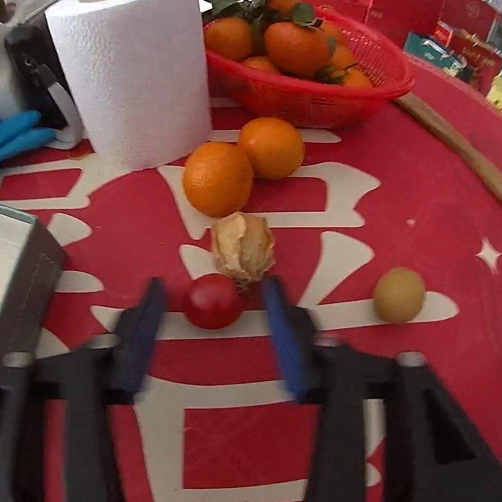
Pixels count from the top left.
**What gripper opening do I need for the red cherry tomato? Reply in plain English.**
About 0.024 m across.

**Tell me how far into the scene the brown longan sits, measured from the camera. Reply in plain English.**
It's roughly 0.101 m from the lens.

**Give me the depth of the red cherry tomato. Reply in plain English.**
About 0.106 m from the camera.

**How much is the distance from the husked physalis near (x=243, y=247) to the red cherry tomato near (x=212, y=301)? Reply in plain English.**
Roughly 0.024 m.

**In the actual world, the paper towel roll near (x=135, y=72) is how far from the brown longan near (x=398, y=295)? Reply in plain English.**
Somewhere around 0.151 m.

